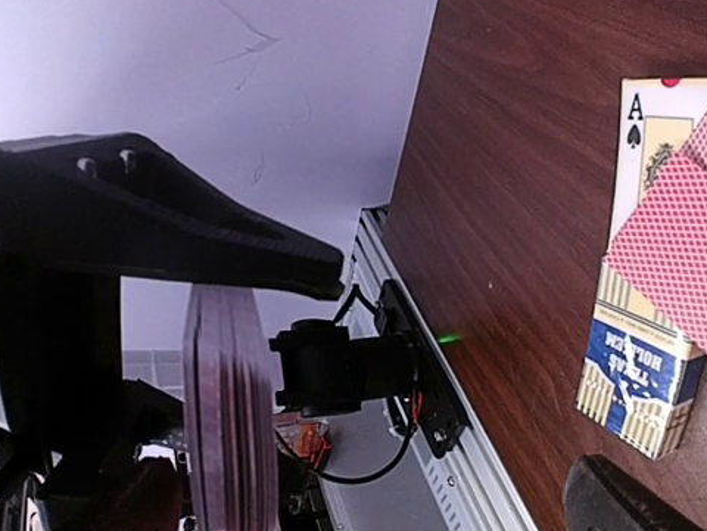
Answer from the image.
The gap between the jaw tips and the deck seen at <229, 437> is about 3.5 cm.
